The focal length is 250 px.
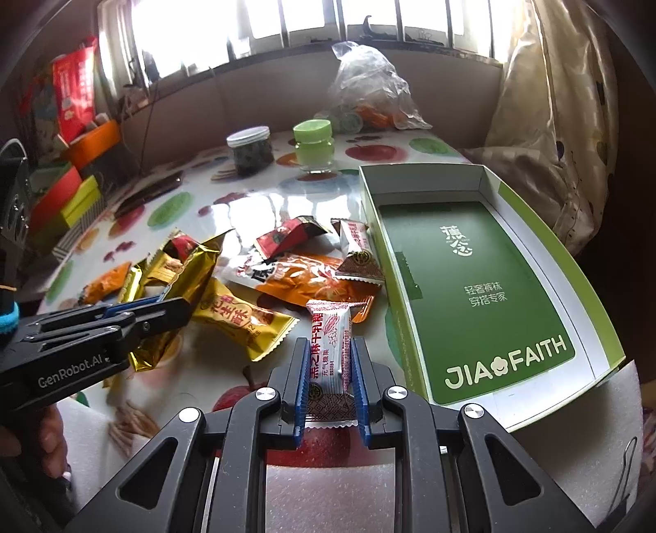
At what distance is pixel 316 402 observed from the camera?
108mm

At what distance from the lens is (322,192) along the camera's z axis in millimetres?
278

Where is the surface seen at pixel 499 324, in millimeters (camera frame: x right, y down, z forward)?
(115, 30, 137)

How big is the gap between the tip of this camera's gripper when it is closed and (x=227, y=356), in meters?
0.07

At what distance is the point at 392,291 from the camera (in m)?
0.15

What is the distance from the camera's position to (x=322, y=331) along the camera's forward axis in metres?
0.12

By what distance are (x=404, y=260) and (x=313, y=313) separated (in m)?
0.09

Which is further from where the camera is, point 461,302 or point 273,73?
point 273,73

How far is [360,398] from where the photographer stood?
3.16 inches

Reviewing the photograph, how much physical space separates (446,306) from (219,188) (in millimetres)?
334

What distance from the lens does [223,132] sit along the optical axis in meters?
0.54

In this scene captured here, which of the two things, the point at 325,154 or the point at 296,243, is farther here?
the point at 325,154

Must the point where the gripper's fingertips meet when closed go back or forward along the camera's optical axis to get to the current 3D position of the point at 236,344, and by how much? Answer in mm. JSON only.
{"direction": "forward", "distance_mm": 28}

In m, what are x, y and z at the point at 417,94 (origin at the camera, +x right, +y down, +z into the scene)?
(0.226, -0.465, 0.480)

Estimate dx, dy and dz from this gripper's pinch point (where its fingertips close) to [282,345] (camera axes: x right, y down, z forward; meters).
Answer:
(-0.029, 0.005, 0.024)

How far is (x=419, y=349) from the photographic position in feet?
0.34

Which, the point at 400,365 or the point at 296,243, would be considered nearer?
the point at 400,365

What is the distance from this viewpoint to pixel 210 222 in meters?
0.27

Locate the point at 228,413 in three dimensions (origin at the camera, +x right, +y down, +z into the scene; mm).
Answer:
(-33, 45, 72)

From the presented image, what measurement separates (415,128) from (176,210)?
0.48 m

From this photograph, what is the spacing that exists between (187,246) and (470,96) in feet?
2.40

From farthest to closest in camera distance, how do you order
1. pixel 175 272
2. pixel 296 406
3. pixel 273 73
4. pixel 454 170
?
1. pixel 273 73
2. pixel 454 170
3. pixel 175 272
4. pixel 296 406

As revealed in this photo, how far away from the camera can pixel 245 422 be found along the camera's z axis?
0.06 m

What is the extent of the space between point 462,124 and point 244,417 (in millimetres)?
754

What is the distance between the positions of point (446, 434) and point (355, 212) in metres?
0.21

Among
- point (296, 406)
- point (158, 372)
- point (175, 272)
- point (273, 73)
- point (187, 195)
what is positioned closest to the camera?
point (296, 406)

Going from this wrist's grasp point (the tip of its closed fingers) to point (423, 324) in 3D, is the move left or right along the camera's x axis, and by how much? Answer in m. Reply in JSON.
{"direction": "right", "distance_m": 0.059}
